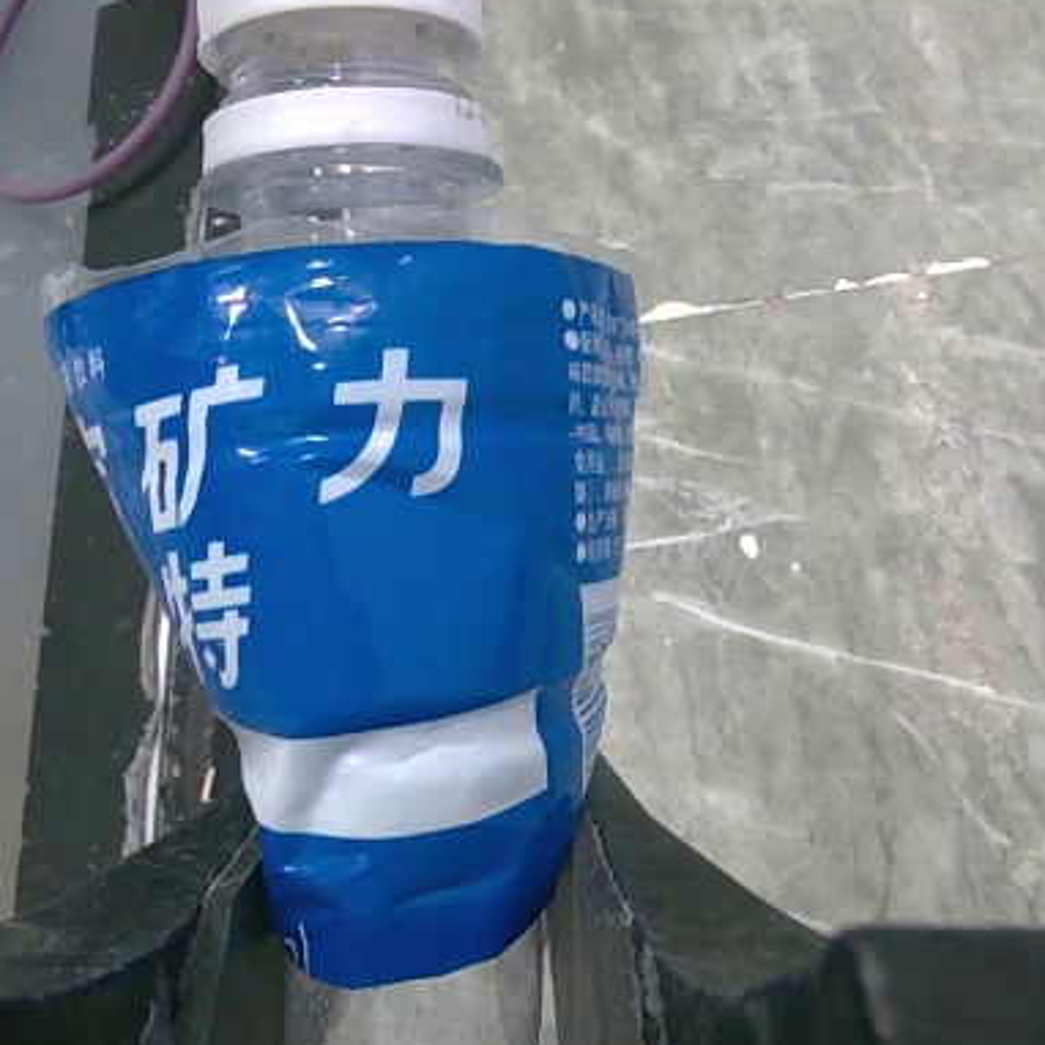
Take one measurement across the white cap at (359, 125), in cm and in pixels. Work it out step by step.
Actual size: about 2.8 cm
Edges: (207, 131), (492, 120)
Size in pixels = sqrt((492 - 207)^2 + (131 - 120)^2) = 285 px
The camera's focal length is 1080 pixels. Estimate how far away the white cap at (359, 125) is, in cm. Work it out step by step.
Depth = focal length * actual size / size in pixels = 1080 * 2.8 / 285 = 10.6 cm
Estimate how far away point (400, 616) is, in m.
0.089
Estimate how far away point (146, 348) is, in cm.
9.1
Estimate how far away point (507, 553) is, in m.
0.093
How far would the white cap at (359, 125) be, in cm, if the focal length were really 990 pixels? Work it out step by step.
Depth = focal length * actual size / size in pixels = 990 * 2.8 / 285 = 9.7 cm
